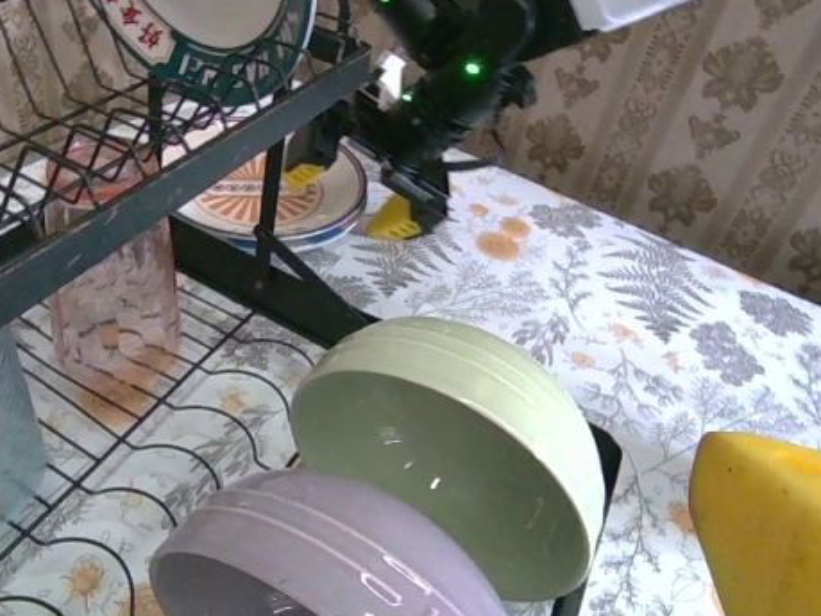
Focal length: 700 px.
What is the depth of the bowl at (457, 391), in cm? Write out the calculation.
True span ≈ 13.6 cm
Opposite edges: (329, 351), (598, 532)
Apparent span = √((598 - 329)² + (532 - 351)²) = 324 px
Distance = focal length · true span / apparent span = 700 · 13.6 / 324 = 29.4 cm
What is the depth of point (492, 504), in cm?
34.7
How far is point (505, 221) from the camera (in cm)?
68.2
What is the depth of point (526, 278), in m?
0.612
